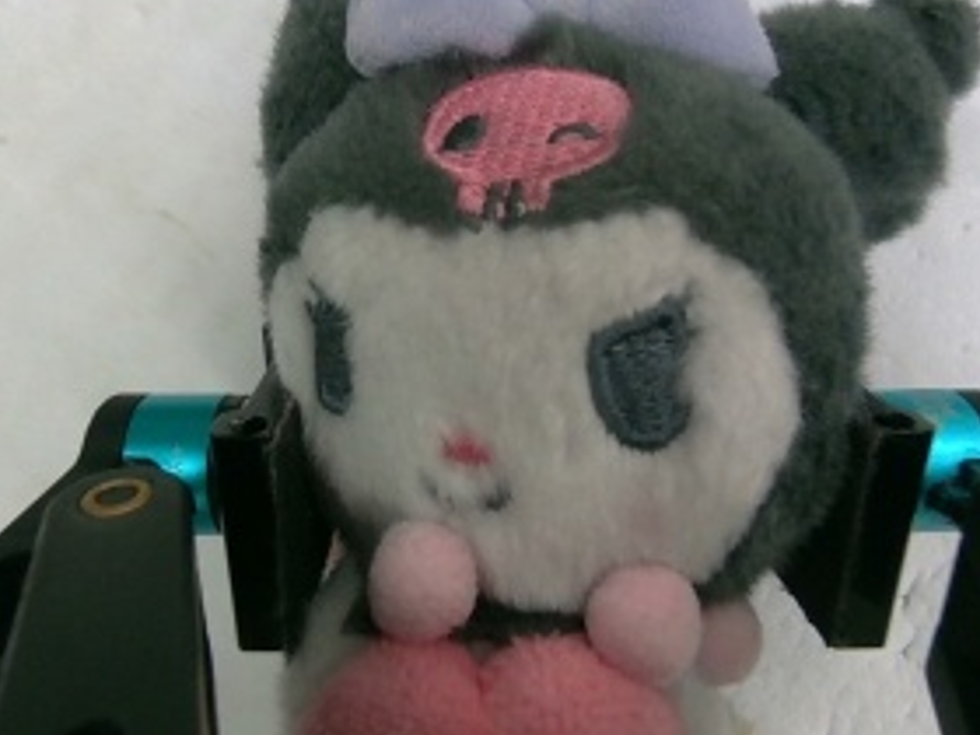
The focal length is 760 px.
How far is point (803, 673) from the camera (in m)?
0.11
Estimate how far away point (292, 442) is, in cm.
6.7
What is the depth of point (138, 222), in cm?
14.1
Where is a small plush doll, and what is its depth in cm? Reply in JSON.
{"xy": [596, 166], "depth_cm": 5.2}
